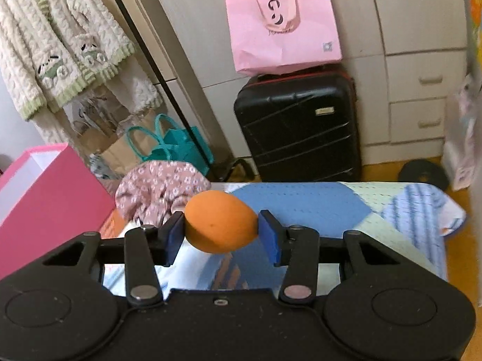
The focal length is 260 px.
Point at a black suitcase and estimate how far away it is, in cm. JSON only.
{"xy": [297, 120], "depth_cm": 70.2}
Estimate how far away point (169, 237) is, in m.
0.111
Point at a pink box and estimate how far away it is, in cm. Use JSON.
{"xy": [47, 199], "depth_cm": 24.7}
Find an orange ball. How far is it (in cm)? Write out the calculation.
Pixel: (221, 224)
Edge pixels: (220, 191), (220, 253)
Size in pixels = 253 − 191 = 62 px
Actual size ≈ 3.5 cm
Distance from the camera = focal length × actual size ÷ size in pixels = 260 × 3.5 ÷ 62 = 14.7 cm
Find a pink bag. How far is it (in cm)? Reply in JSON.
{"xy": [283, 28], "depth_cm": 63.8}
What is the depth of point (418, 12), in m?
0.531
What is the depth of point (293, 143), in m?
0.754
